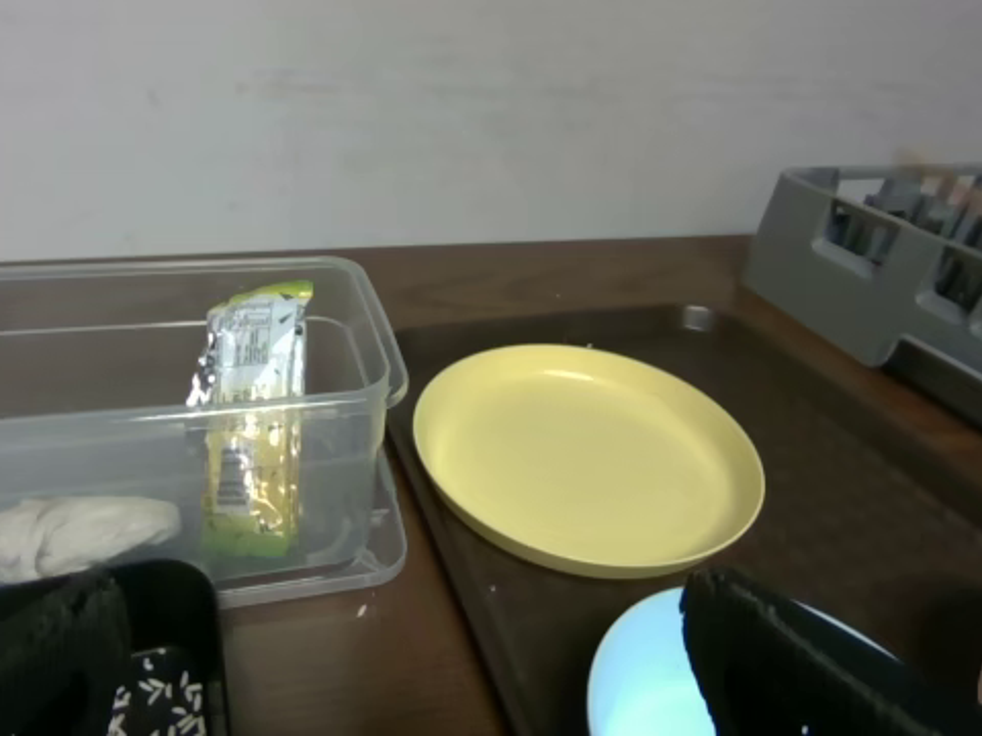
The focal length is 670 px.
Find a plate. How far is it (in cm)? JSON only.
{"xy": [594, 467], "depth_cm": 36.4}
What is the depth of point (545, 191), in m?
0.626
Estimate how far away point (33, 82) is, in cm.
49.4
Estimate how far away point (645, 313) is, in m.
0.507
